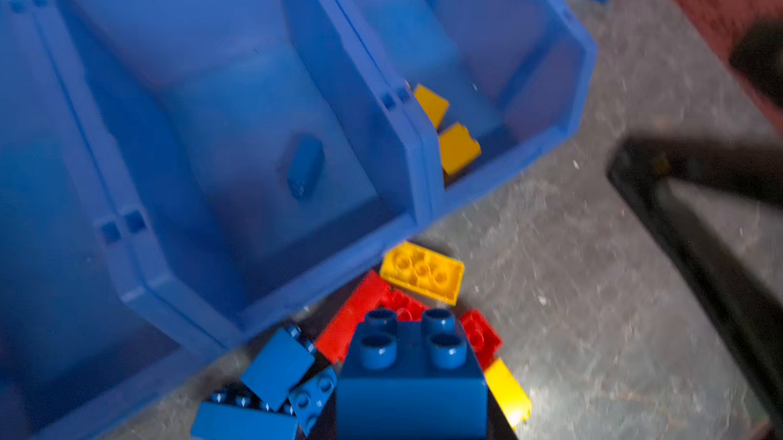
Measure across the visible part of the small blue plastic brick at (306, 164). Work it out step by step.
Physical size ~ 4.8 cm
Opposite edges: (293, 196), (317, 139)
Size in the image = sqrt((317 - 293)**2 + (196 - 139)**2) = 62 px
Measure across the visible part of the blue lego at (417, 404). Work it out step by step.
Physical size ~ 3.2 cm
Opposite edges: (336, 404), (487, 404)
Size in the image = 487 - 336 = 151 px
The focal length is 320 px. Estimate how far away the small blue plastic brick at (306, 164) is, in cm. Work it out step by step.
Distance = focal length * physical size / size in the image = 320 * 4.8 / 62 = 24.8 cm
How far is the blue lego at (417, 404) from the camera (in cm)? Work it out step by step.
Distance = focal length * physical size / size in the image = 320 * 3.2 / 151 = 6.8 cm
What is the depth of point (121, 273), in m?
0.146
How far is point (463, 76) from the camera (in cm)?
33.6
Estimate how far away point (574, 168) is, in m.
0.334
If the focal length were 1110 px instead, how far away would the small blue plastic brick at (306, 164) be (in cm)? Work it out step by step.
Distance = focal length * physical size / size in the image = 1110 * 4.8 / 62 = 85.9 cm
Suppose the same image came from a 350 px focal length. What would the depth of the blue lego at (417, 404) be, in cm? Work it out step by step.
Distance = focal length * physical size / size in the image = 350 * 3.2 / 151 = 7.4 cm
